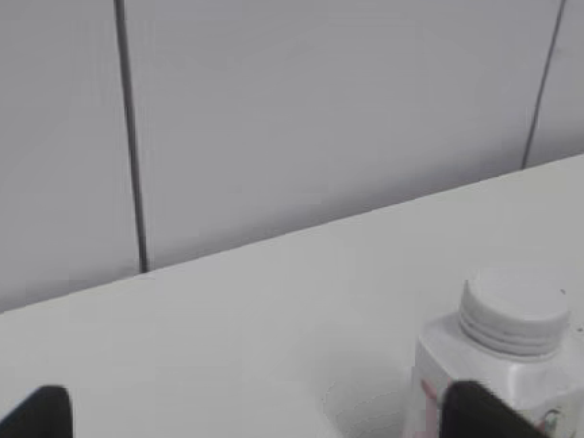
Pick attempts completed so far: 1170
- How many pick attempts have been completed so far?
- 1170 pick attempts have been completed so far.
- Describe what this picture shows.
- A white bottle with a ridged screw cap stands at the lower right on a plain white surface, with light grey panels behind it and dark gripper tips at the bottom edge.
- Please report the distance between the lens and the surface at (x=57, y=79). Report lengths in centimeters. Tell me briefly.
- Relative to the camera, the surface at (x=57, y=79) sits at a depth of 39.1 cm.
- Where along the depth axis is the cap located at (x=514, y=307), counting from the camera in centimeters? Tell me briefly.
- The camera is separated from the cap located at (x=514, y=307) by 22.8 cm.
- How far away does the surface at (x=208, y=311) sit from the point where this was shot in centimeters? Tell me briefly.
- The surface at (x=208, y=311) is at a depth of 40.3 cm.
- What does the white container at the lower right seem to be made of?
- It seems to be made of plastic.
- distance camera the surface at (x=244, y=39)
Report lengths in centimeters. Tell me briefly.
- Relative to the camera, the surface at (x=244, y=39) sits at a depth of 44.8 cm.
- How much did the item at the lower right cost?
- The photo can't show what it cost, so I can't tell.
